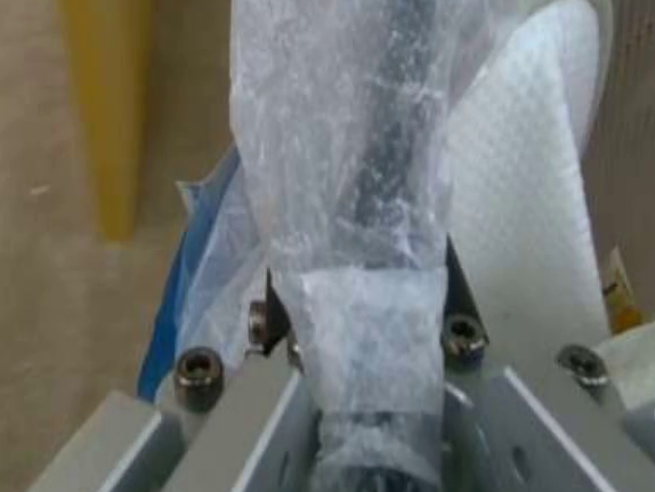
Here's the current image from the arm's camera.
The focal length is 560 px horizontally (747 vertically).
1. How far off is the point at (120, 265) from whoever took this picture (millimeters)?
Roughly 464 millimeters
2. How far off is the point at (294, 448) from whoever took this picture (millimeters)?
Roughly 89 millimeters
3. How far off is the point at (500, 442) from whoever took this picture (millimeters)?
Roughly 89 millimeters
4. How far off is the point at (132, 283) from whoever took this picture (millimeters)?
Roughly 460 millimeters
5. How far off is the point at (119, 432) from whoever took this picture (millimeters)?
Roughly 80 millimeters
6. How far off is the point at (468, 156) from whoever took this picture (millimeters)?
Roughly 157 millimeters
